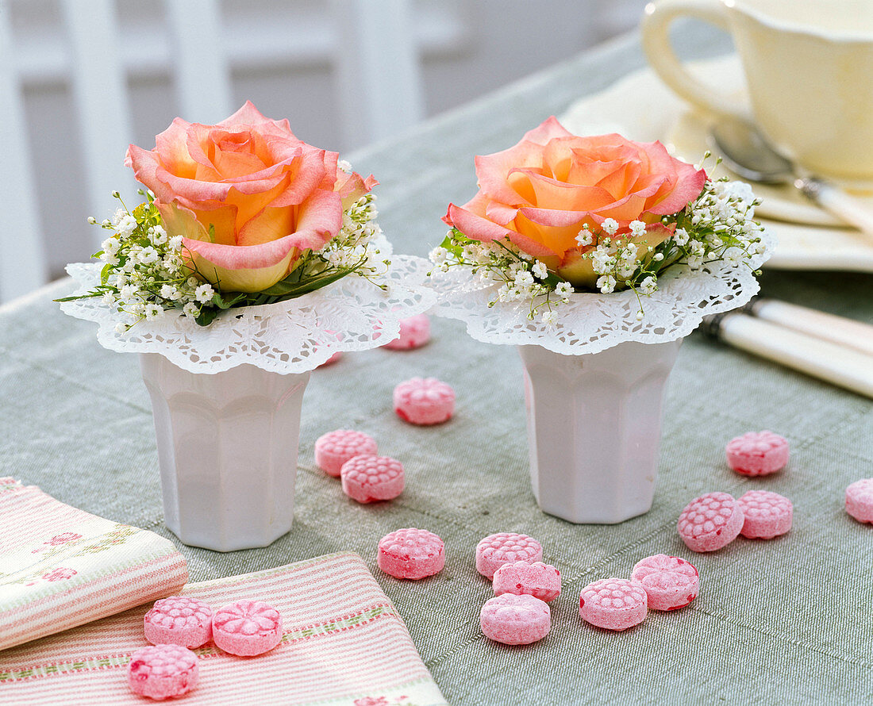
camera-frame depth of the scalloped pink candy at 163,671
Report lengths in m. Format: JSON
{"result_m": 0.414}
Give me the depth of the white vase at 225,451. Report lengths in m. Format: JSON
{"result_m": 0.484}
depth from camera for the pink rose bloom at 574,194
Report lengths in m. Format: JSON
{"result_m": 0.467}
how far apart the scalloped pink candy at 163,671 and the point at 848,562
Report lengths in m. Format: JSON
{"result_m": 0.213}
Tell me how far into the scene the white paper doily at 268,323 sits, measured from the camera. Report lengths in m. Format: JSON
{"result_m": 0.462}
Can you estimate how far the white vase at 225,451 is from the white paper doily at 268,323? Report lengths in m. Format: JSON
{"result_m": 0.048}
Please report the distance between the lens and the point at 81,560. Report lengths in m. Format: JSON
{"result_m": 0.443}
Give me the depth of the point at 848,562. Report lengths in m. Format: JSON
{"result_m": 0.483}
